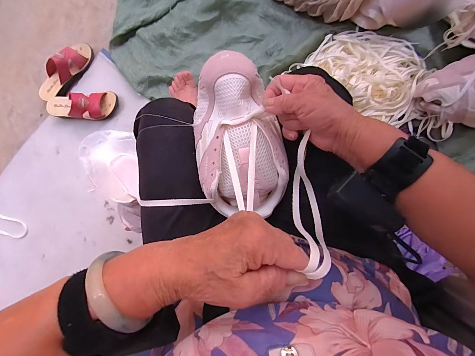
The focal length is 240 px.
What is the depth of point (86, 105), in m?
0.739
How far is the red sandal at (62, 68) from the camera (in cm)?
80.4
